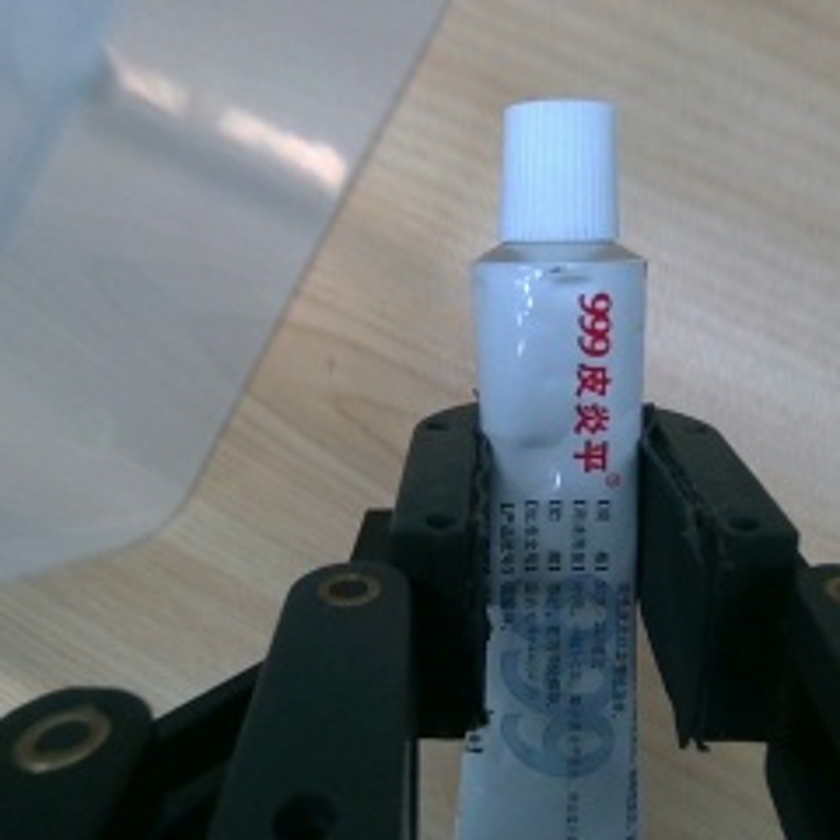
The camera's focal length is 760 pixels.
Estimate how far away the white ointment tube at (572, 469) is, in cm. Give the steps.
Actual size ≈ 1.8 cm
Edge pixels: (489, 468), (636, 470)
Size in the image = √((636 - 489)² + (470 - 468)²) = 147 px
Distance = focal length × actual size / size in the image = 760 × 1.8 / 147 = 9.3 cm
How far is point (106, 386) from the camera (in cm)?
17.8
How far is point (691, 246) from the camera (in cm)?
16.6
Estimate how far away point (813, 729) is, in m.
0.067
